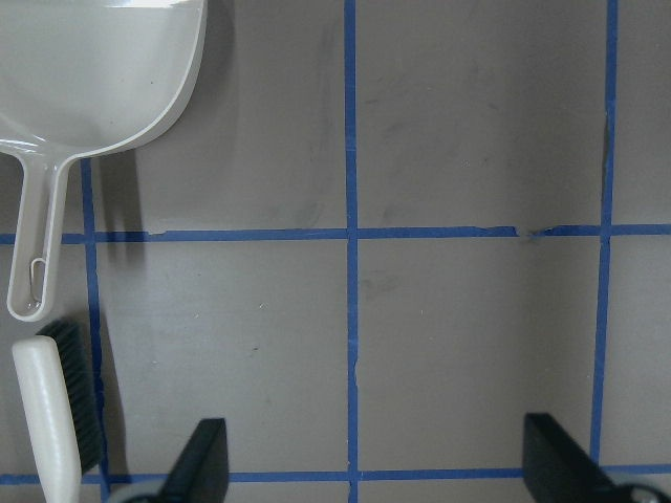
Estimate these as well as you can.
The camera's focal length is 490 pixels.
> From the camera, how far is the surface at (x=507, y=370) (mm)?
Approximately 469 mm.
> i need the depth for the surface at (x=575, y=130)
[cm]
Approximately 44.3 cm.
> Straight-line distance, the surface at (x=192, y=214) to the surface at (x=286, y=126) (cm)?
Approximately 11.9 cm.
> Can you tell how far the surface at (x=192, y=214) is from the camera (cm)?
Approximately 45.0 cm.
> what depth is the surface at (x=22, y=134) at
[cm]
Approximately 44.0 cm.
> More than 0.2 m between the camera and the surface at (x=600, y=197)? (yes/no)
Yes.
